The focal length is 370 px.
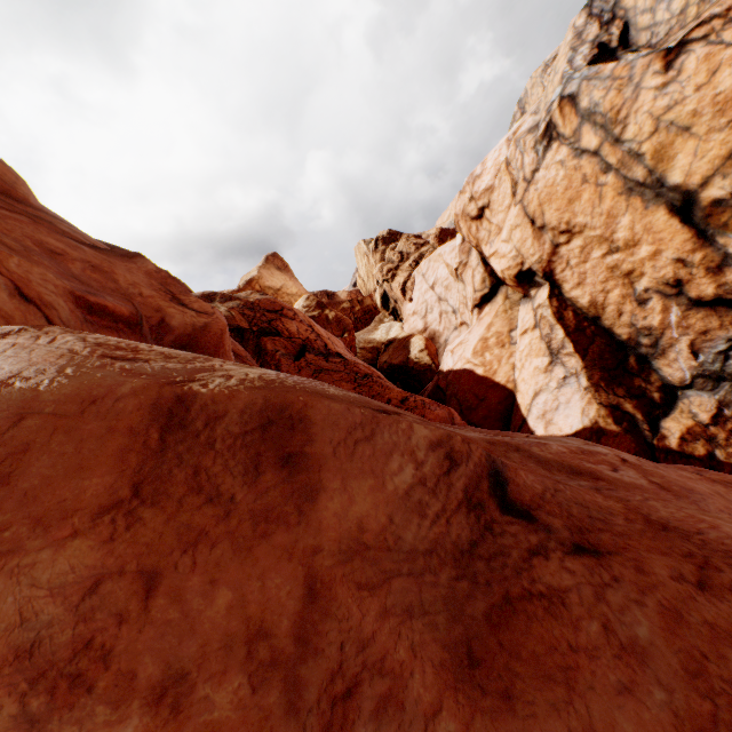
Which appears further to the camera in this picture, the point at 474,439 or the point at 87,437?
the point at 474,439

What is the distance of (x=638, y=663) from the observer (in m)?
2.12

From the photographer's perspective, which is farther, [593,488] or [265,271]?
[265,271]

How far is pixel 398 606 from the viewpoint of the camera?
1938 mm

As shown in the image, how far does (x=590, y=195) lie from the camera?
15.5 metres

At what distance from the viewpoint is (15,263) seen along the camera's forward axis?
541 cm

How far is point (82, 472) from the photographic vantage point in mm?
1628

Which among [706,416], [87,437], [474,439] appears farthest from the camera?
[706,416]

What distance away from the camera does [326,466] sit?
2102mm

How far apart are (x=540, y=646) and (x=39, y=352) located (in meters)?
3.30

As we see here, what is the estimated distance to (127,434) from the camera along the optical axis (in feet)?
5.83

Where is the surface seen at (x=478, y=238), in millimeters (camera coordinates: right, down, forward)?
(7070, -8003, 22969)

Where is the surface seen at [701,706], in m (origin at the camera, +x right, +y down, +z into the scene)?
(1.81, 1.84, 1.98)

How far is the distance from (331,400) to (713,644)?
2.81 m

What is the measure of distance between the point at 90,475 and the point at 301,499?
38.4 inches

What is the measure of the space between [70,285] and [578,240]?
18.6 meters

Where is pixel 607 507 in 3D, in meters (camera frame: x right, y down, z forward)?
(2.31, 1.35, 3.50)

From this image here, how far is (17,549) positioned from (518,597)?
2556 mm

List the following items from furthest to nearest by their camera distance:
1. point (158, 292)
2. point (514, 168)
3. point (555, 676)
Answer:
point (514, 168), point (158, 292), point (555, 676)

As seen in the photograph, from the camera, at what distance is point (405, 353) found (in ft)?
141

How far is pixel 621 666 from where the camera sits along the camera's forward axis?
2080 millimetres

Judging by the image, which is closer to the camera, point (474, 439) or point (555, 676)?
point (555, 676)

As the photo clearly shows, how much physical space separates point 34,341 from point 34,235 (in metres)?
7.65
